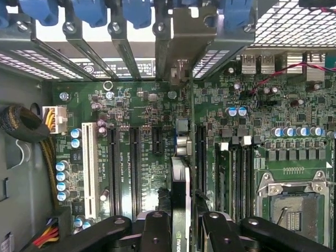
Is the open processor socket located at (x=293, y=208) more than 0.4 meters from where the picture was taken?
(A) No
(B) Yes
A

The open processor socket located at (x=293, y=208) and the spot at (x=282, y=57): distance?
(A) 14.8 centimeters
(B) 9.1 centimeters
A

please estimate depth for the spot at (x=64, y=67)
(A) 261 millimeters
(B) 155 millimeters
B

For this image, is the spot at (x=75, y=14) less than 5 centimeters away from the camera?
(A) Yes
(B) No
B

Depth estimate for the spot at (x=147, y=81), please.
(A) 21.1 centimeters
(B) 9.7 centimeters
A

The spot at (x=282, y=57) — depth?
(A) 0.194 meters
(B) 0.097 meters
A

